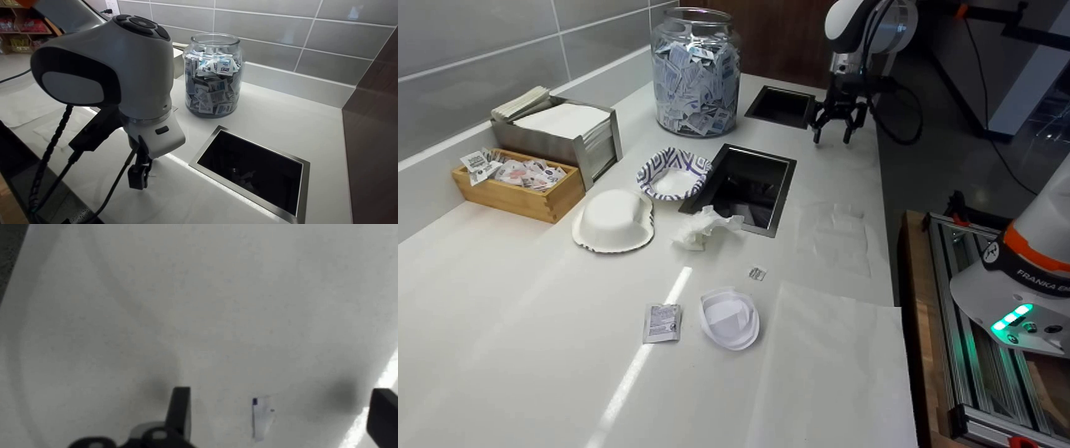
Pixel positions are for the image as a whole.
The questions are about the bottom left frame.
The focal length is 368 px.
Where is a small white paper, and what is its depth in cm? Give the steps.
Location: (261, 419)
Edge pixels: (263, 396), (263, 440)
Apparent size = 440 - 396 = 44 px
Physical size ~ 2.2 cm
Depth = focal length * physical size / apparent size = 368 * 2.2 / 44 = 18.4 cm
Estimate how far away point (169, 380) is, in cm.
17.1
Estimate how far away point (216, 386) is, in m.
0.172
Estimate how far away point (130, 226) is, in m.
0.158
